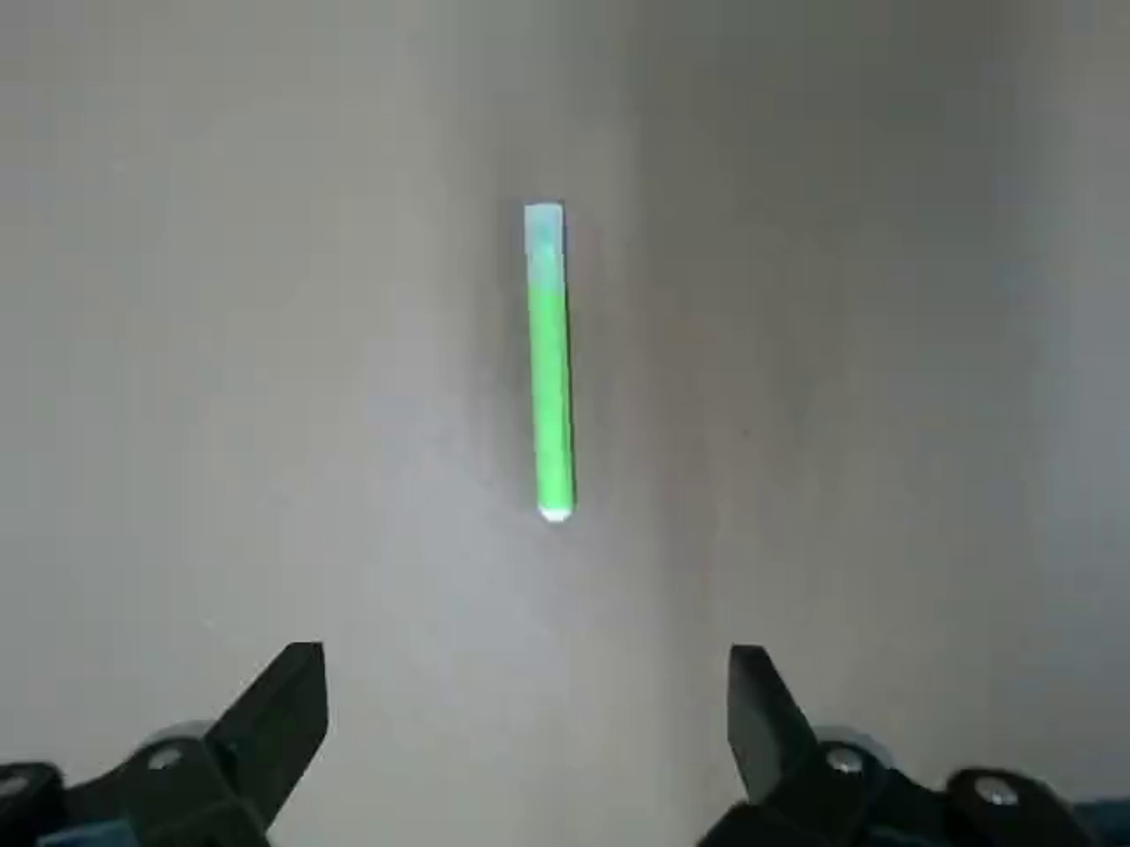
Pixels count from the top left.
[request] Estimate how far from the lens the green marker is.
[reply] 10.9 inches
